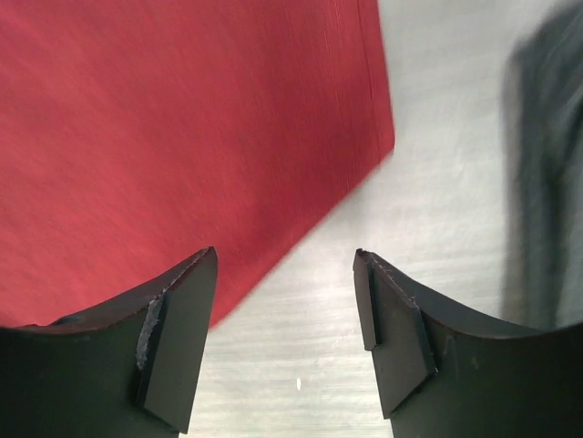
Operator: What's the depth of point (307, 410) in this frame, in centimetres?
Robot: Estimated at 26.5 centimetres.
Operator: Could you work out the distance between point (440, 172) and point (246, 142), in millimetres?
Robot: They're about 110 millimetres apart.
